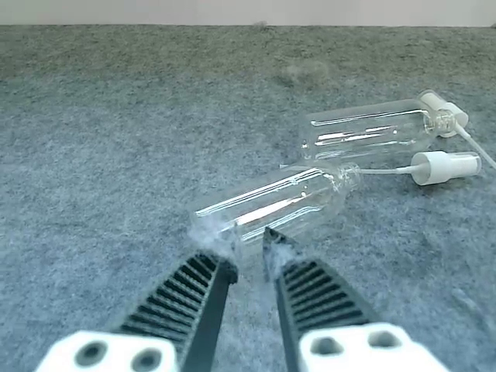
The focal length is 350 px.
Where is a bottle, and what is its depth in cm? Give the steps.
Position in the image: (395, 132)
Edges: (301, 147), (466, 114)
Size in the image = √((466 - 301)² + (147 - 114)²) = 168 px
Real size ≈ 12.9 cm
Depth = focal length · real size / size in the image = 350 · 12.9 / 168 = 26.9 cm
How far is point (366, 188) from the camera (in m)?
0.250
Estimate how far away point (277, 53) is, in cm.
37.7
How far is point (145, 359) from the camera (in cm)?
7.2
